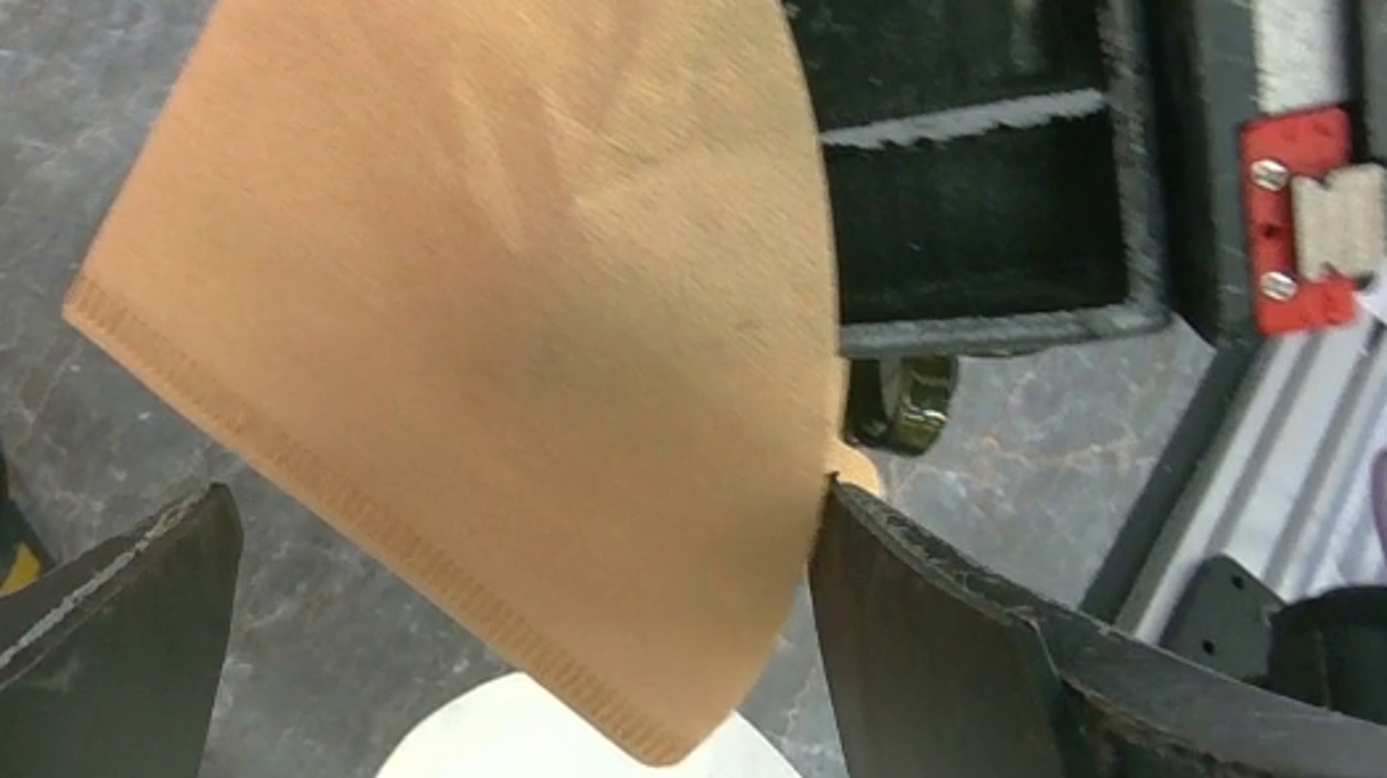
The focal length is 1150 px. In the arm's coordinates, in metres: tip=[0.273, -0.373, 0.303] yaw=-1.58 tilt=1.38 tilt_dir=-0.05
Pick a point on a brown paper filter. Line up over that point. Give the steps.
Brown paper filter: pixel (459, 263)
Where the gripper would land: (523, 513)
Error right in the picture: about -0.012 m
Error up in the picture: about 0.024 m
Picture right, in the arm's axes = (cos(yaw), sin(yaw)) = (cos(-1.58), sin(-1.58)) = (-0.009, -1.000)
Picture up, in the arm's axes = (-sin(yaw), cos(yaw)) = (1.000, -0.009)
Move = error right * picture right + error up * picture up = -0.012 * (-0.009, -1.000) + 0.024 * (1.000, -0.009) = (0.024, 0.012) m
New position = tip + move = (0.273, -0.373) + (0.024, 0.012) = (0.297, -0.361) m
Length of the move = sqrt(0.024^2 + 0.012^2) = 0.027 m
Already lined up (within 0.02 m)? 0.027 >= 0.02, so no
